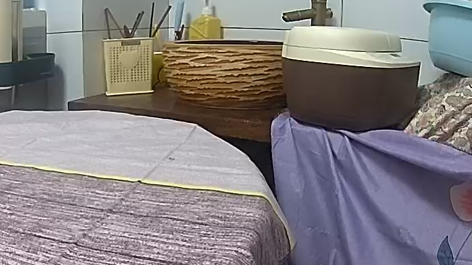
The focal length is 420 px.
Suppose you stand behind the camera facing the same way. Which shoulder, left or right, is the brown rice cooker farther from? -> left
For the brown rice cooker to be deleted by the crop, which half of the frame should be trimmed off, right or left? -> right
